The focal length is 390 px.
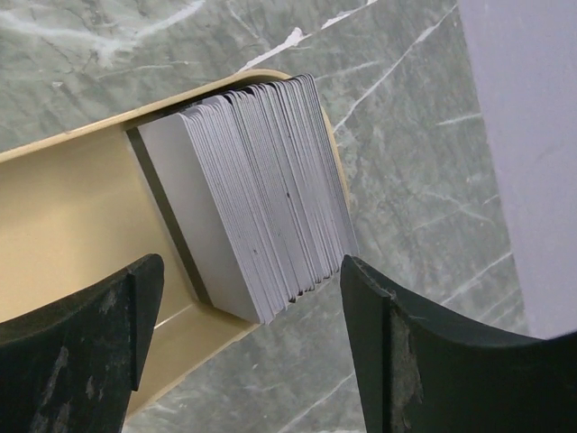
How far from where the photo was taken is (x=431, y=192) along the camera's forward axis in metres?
0.315

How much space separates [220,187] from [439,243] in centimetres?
24.2

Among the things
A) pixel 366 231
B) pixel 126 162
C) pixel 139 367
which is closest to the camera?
pixel 139 367

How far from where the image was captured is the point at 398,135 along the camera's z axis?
0.284m

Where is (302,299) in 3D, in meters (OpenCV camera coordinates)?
(0.008, 0.052, 0.245)

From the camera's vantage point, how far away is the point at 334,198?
172 millimetres

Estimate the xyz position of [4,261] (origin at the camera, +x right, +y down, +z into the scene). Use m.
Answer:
(-0.110, 0.017, 0.144)

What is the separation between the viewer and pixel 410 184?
29.7 centimetres

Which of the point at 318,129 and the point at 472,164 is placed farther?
the point at 472,164

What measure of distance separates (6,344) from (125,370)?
0.167ft

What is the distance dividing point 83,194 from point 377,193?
18.8 centimetres

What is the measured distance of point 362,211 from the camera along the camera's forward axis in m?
0.269

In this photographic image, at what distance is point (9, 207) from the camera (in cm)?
14.3

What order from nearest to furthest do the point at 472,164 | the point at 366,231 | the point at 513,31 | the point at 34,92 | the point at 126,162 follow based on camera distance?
the point at 34,92, the point at 126,162, the point at 366,231, the point at 513,31, the point at 472,164

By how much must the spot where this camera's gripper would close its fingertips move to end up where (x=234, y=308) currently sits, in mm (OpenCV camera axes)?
(-8, 21, 16)

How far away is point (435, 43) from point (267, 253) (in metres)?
0.236

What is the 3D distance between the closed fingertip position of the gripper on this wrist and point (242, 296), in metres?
0.016

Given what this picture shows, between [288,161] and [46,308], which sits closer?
[46,308]

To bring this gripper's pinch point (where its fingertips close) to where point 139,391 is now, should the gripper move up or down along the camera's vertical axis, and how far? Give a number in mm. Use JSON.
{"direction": "down", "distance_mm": 49}

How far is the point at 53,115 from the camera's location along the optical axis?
0.499ft

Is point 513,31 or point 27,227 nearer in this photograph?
point 27,227

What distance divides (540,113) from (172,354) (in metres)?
0.327

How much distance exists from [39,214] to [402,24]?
25.5 centimetres

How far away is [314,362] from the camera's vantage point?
256mm

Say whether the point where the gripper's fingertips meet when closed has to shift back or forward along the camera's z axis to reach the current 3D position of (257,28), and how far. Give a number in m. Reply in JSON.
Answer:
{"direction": "forward", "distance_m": 0.056}

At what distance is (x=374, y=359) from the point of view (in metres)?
0.105

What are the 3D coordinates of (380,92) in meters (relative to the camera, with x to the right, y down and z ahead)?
(0.062, -0.084, 0.268)
